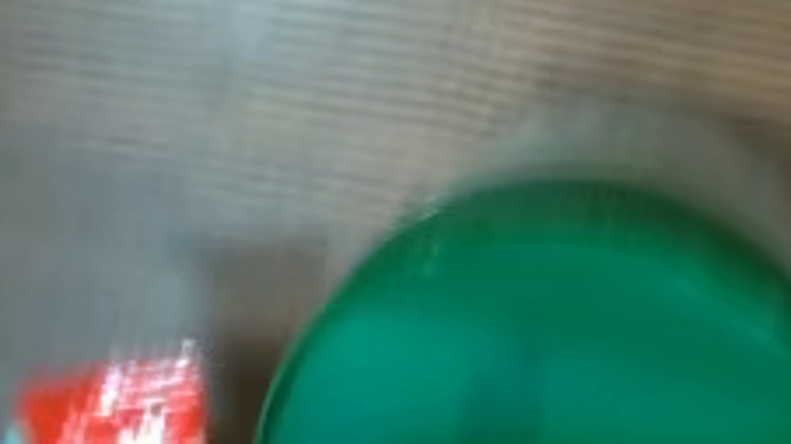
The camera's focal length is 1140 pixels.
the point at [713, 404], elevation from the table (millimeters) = 84
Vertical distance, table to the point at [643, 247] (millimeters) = 83
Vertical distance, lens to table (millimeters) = 192
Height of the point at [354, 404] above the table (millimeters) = 84
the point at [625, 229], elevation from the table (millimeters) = 82
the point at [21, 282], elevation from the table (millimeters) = 0
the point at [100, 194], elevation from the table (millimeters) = 0
